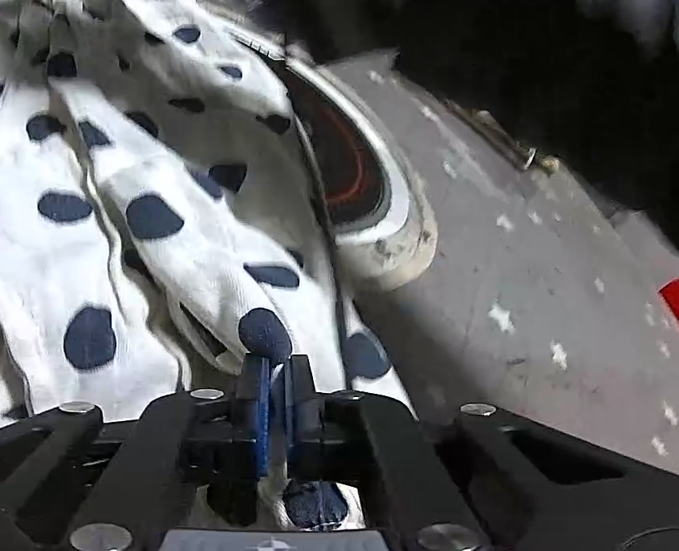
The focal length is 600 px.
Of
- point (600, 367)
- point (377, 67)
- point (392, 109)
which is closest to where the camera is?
point (600, 367)

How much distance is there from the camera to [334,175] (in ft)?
1.287

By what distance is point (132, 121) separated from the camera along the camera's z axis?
0.270 m

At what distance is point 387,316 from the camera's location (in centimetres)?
31.0

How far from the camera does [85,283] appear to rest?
0.182 metres

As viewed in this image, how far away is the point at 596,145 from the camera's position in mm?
239

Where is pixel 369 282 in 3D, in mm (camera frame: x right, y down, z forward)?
(16, 4, 322)

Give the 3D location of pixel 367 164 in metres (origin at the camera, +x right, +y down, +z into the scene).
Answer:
(0.022, -0.082, 0.439)

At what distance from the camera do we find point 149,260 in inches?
7.97

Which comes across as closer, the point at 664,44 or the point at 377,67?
the point at 664,44

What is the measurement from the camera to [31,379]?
148 millimetres

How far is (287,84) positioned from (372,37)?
0.220 m

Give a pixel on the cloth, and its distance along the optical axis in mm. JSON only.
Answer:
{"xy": [79, 172], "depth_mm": 226}

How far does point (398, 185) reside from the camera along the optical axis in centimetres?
43.9

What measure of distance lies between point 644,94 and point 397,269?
0.176 meters

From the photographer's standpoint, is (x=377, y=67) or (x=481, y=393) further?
(x=377, y=67)

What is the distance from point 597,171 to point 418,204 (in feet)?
0.640

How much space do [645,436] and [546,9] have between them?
13.11 inches
